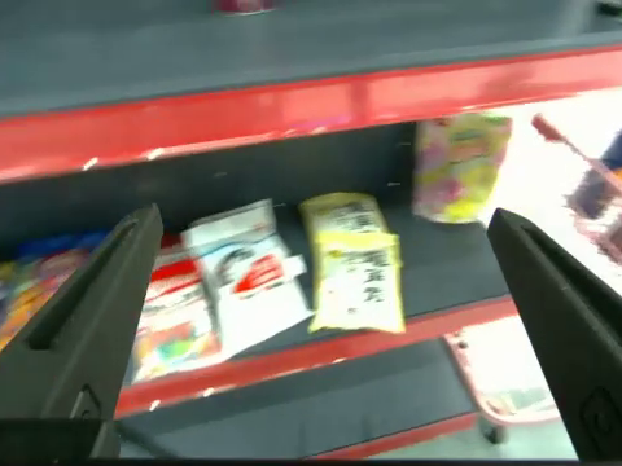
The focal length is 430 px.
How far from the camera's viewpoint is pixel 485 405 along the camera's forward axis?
3.114 ft

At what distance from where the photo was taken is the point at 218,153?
2.248ft

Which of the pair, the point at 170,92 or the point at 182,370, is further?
the point at 182,370

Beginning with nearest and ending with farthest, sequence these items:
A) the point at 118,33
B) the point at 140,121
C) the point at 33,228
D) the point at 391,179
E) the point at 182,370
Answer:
the point at 140,121
the point at 118,33
the point at 182,370
the point at 33,228
the point at 391,179

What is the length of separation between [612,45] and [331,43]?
9.56 inches

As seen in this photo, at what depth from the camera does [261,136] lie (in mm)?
324

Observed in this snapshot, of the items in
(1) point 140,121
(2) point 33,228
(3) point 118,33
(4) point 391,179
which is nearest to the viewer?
(1) point 140,121

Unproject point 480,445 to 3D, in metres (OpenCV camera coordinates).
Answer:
(0.397, 0.502, 1.000)

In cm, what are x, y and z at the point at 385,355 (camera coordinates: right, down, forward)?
(17.8, 29.8, 102.9)

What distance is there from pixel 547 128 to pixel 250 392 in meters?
0.782

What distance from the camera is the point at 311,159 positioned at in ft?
2.464

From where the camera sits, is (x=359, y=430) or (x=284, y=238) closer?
(x=284, y=238)

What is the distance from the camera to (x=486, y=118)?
0.725 meters

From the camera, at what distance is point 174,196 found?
718 millimetres

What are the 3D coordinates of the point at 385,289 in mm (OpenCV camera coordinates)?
(114, 88, 660)

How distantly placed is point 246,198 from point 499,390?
804 mm

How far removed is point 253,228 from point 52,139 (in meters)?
0.425

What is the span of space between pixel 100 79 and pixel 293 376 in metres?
0.817

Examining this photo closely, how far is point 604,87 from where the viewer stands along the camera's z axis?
15.45 inches

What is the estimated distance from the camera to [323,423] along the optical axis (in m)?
0.919

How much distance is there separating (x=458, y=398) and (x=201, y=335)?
65.5 centimetres

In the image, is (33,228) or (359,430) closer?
(33,228)

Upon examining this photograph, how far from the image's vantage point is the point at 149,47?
0.365 meters
